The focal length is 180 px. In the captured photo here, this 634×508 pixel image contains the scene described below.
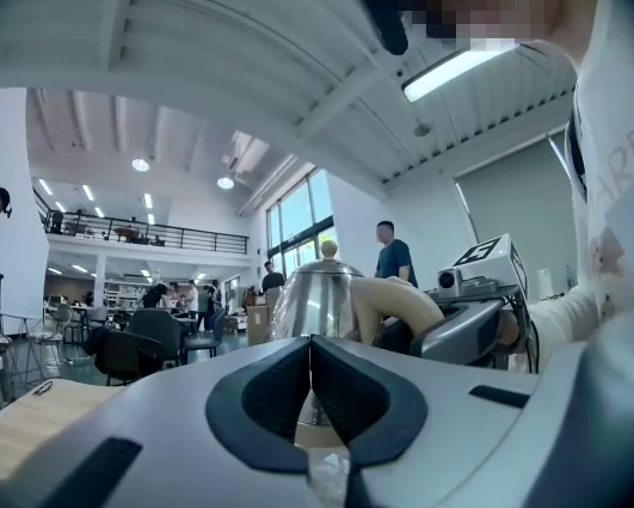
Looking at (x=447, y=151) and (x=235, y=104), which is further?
(x=447, y=151)

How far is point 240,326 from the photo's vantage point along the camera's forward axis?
4.403 metres

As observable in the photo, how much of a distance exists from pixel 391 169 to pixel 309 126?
1719mm

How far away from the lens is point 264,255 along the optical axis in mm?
5987

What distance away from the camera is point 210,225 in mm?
5423

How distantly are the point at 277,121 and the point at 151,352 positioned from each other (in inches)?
88.24

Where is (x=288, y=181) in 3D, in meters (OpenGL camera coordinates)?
(-0.890, 2.320, -5.410)

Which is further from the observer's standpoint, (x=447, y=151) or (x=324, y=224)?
(x=324, y=224)

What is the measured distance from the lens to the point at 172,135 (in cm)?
349.9

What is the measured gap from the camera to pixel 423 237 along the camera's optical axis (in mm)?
2765

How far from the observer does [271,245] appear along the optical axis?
6279 mm

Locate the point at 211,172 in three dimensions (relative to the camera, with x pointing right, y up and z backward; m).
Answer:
(-3.581, 2.799, -5.259)

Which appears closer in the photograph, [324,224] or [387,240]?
[387,240]

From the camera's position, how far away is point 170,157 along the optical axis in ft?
13.685

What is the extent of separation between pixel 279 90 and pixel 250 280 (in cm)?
556.0

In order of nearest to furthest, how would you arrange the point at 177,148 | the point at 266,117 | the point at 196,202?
the point at 266,117 → the point at 177,148 → the point at 196,202

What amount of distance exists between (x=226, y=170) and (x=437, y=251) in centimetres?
631.7

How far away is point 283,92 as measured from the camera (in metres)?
1.330

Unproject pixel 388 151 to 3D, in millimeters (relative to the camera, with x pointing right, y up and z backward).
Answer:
(1048, 1465, -2302)

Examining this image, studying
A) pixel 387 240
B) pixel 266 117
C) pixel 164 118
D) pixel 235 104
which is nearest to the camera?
pixel 235 104

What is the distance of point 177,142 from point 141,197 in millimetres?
2151

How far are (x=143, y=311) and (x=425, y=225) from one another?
3.662m

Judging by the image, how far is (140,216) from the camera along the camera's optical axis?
4496 mm
